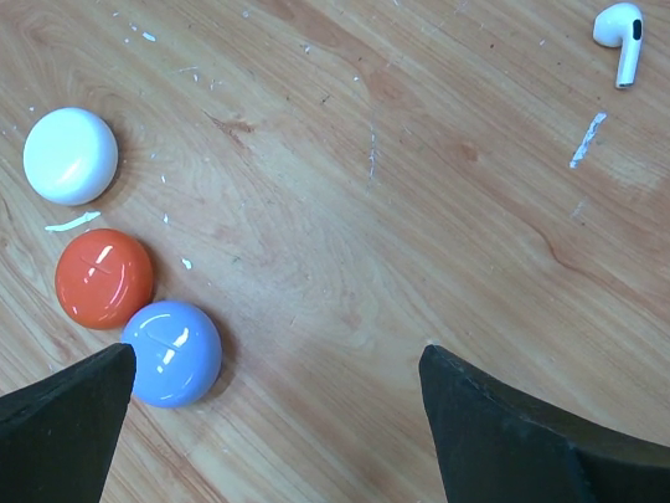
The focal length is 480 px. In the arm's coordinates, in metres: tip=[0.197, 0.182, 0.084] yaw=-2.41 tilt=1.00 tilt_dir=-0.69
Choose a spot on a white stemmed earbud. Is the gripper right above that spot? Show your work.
White stemmed earbud: at (623, 27)
Where the gripper would land: (317, 355)
Error right in the image ≈ 0.127 m
Error up in the image ≈ 0.131 m
Image right, in the arm's axes = (cos(yaw), sin(yaw)) = (cos(-2.41), sin(-2.41)) = (-0.744, -0.668)
Image up, in the arm's axes = (-sin(yaw), cos(yaw)) = (0.668, -0.744)
Move = error right * image right + error up * image up = 0.127 * (-0.744, -0.668) + 0.131 * (0.668, -0.744) = (-0.007, -0.182) m
Goal = tip + move = (0.197, 0.182) + (-0.007, -0.182) = (0.190, 0.000) m
Distance to move = sqrt((-0.007)^2 + (-0.182)^2) = 0.182 m
Lined up (within 0.02 m)? 0.182 >= 0.02, so no
